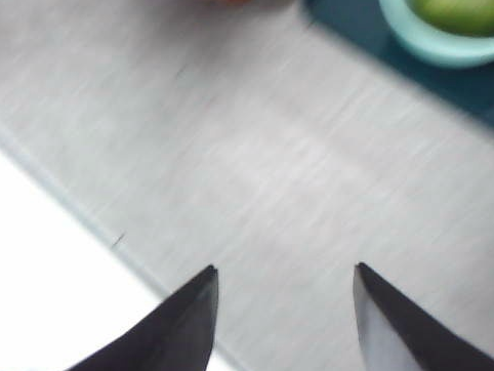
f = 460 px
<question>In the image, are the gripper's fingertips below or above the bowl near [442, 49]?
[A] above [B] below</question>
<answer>B</answer>
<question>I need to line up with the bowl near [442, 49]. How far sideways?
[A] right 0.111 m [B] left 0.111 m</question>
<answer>A</answer>
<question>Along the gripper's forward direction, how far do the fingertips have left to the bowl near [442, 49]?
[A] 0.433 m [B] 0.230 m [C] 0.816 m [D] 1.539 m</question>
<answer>B</answer>
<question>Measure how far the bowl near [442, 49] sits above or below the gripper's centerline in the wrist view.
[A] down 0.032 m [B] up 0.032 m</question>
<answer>B</answer>
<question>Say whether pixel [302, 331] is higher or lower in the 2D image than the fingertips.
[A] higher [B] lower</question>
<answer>B</answer>
